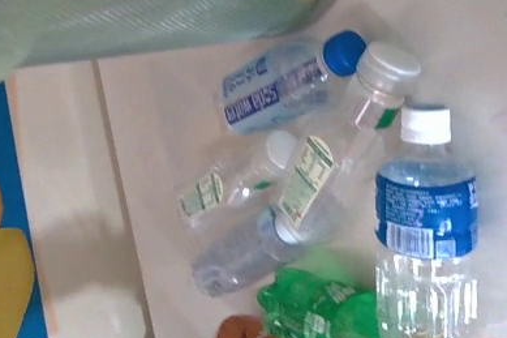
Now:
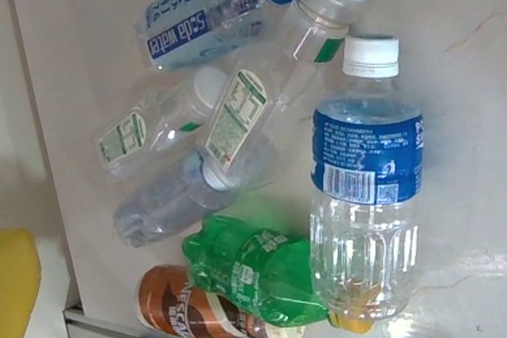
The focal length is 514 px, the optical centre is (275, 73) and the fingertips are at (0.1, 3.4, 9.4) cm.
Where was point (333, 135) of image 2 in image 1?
[393, 195]
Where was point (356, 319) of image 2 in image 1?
out of view
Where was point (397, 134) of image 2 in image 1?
[452, 195]
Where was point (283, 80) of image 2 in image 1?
[347, 145]
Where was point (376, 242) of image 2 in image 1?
[437, 294]
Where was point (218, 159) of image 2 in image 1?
[290, 216]
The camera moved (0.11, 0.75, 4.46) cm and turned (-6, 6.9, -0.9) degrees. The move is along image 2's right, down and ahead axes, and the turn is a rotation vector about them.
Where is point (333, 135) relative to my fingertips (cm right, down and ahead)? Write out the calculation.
Match in image 1: (393, 195)
Lens distortion: small
Corrected for the turn = (393, 195) rotated by (6, -6.9, 0.9) degrees = (326, 139)
Disparity in x = 326 - 333 = -7 px, too small to triangulate
Depth ≈ 27.8 cm
Right of the camera = (x - centre x) * depth / focal length = (333 - 275) * 27.8 / 514 = 3.1 cm
Down from the camera = (y - centre y) * depth / focal length = (135 - 73) * 27.8 / 514 = 3.4 cm
Offset = (right, down, depth) - fingertips = (3.1, 3.4, 27.8) - (0.1, 3.4, 9.4) = (3.0, 0.0, 18.4) cm
Between the fingers? no
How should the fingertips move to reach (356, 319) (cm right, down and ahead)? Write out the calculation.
Match in image 1: out of view, so can't triangulate
Depth ≈ 30.1 cm
Right of the camera = (x - centre x) * depth / focal length = (356 - 275) * 30.1 / 514 = 4.7 cm
Down from the camera = (y - centre y) * depth / focal length = (319 - 73) * 30.1 / 514 = 14.4 cm
Offset = (right, down, depth) - fingertips = (4.7, 14.4, 30.1) - (0.1, 3.4, 9.4) = (4.6, 11.0, 20.7) cm
Between the fingers? no
